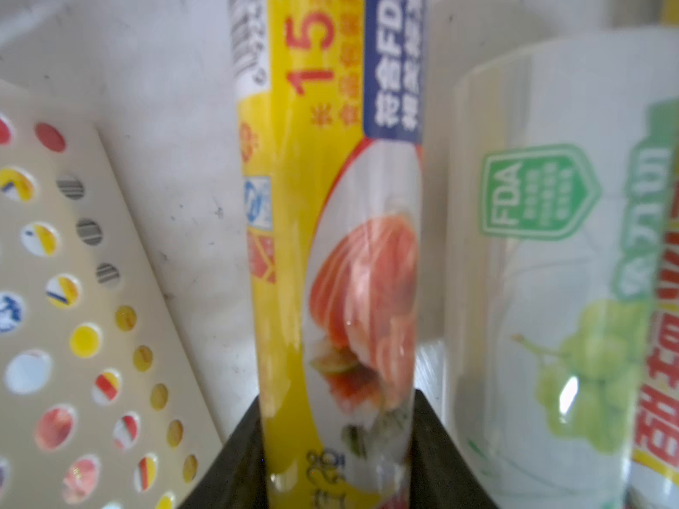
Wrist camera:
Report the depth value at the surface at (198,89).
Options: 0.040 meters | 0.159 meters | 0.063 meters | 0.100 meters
0.100 meters
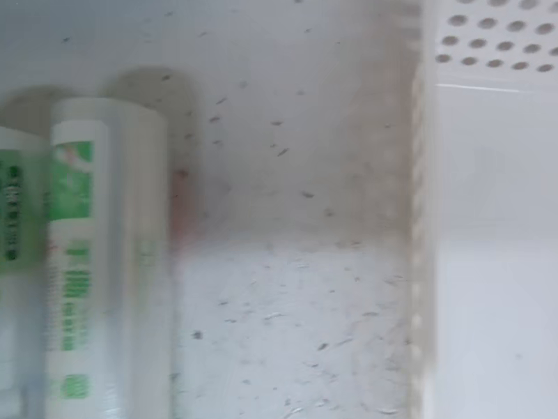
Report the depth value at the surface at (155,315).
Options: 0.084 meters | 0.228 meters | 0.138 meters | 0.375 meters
0.228 meters
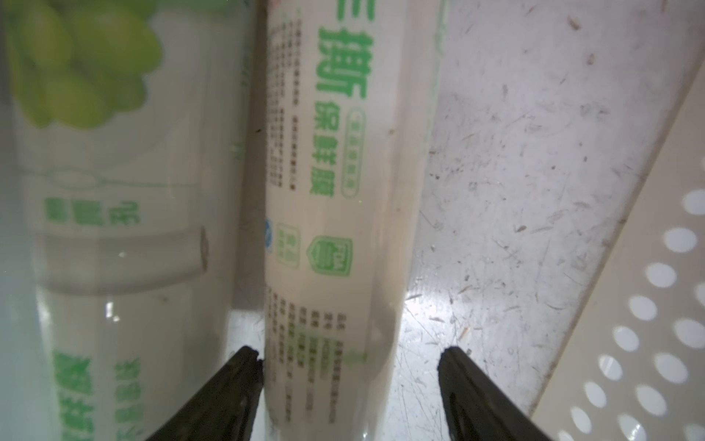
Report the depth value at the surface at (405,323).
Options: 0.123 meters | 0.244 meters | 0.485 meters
0.123 meters
